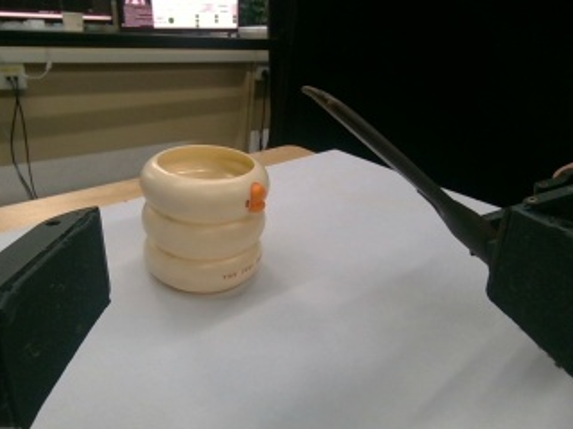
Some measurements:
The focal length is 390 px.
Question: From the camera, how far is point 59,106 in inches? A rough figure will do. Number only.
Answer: 54

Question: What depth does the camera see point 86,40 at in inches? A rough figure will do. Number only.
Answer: 40

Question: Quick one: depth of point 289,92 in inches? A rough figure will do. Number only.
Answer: 61

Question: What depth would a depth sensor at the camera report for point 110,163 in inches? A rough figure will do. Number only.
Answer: 80

